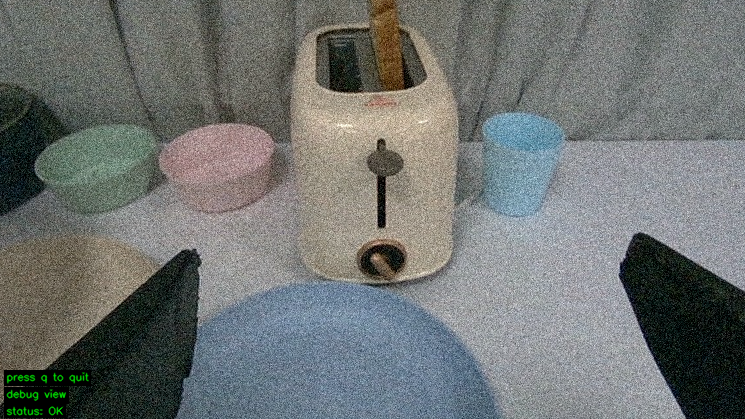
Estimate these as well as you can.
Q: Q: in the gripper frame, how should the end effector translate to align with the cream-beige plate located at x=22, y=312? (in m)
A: 0.272 to the left; 0.262 down
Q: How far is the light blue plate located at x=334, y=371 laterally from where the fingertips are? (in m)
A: 0.018 to the left
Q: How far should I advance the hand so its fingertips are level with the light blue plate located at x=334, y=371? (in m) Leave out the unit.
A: 0.154
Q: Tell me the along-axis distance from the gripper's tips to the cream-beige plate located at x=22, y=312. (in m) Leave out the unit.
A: 0.211
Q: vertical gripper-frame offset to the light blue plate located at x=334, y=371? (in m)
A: 0.254 down
